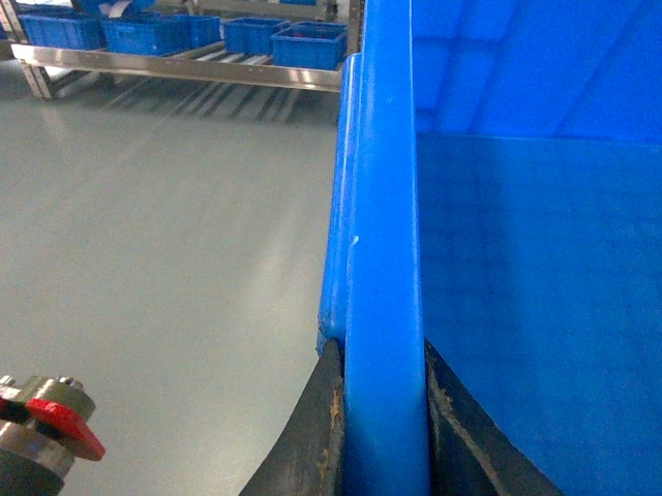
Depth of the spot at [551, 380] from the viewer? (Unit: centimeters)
24
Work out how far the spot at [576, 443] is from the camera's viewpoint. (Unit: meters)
0.22
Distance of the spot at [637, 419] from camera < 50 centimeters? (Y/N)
Y
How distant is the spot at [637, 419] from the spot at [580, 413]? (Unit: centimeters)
3
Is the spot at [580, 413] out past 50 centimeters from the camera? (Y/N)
N
